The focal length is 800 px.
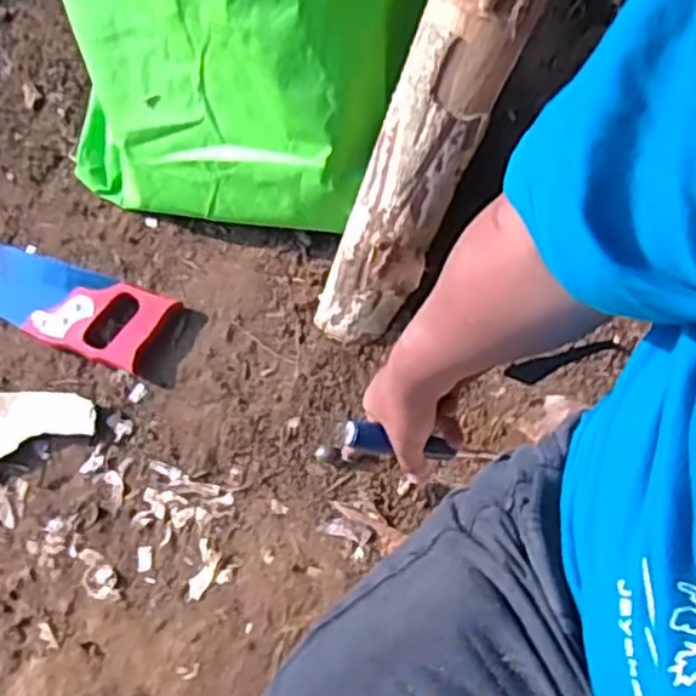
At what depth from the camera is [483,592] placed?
0.398 meters

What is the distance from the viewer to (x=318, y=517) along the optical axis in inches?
31.53

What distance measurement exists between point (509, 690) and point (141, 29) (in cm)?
67.4

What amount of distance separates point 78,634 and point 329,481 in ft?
0.957

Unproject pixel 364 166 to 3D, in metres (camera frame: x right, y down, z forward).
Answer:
(0.017, -0.166, 0.735)

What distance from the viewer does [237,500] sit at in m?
0.817

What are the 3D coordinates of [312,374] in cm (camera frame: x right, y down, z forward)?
(-3.5, 2.8, 83.2)

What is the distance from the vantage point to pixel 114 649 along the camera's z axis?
80.1 centimetres

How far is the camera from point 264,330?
85.0 cm

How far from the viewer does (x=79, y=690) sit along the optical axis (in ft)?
2.607

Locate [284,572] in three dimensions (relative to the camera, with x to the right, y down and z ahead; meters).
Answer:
(-0.062, 0.225, 0.796)

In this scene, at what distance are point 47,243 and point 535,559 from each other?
0.706 metres

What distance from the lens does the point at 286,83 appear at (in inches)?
27.84

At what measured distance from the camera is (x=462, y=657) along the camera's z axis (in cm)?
37.7

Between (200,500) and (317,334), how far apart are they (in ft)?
0.680

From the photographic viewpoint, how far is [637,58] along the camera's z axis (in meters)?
0.219

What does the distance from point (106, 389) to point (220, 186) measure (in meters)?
0.247
